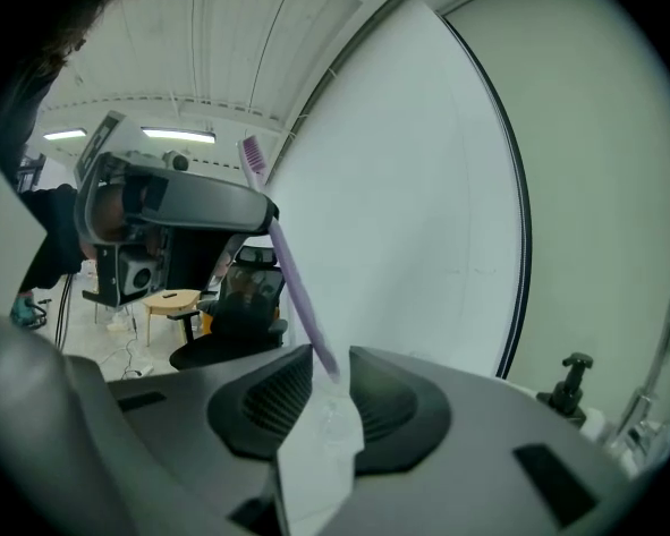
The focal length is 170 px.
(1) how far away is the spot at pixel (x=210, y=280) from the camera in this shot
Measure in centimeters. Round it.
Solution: ~12 cm
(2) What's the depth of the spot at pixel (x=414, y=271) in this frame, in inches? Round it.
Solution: ~16 in
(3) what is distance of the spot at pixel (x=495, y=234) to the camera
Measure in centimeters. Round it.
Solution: ~25 cm
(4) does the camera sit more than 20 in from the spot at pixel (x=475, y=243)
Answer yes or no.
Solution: no
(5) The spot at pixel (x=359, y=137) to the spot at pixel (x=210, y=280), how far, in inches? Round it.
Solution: ~34 in
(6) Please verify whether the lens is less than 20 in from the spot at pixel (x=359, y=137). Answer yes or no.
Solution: no
